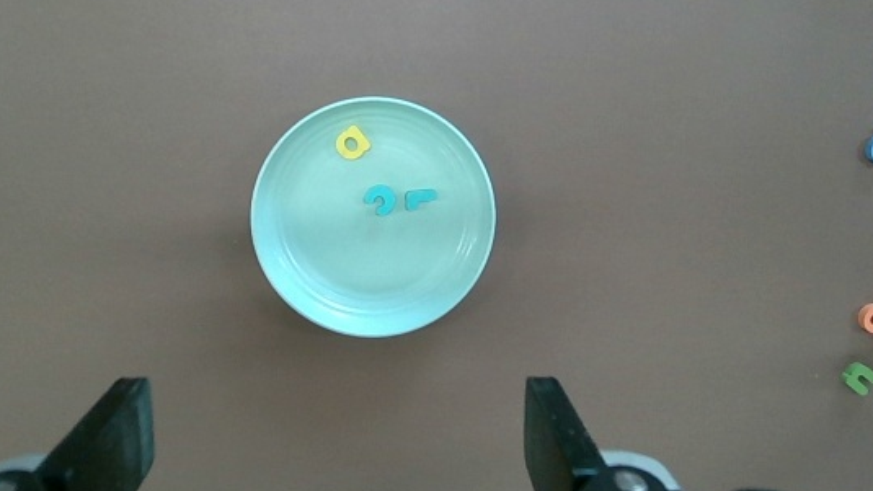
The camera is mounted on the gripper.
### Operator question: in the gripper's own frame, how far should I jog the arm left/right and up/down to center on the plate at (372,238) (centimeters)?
right: 0.3; down: 4.3

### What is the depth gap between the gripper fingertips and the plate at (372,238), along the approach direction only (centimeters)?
36.6

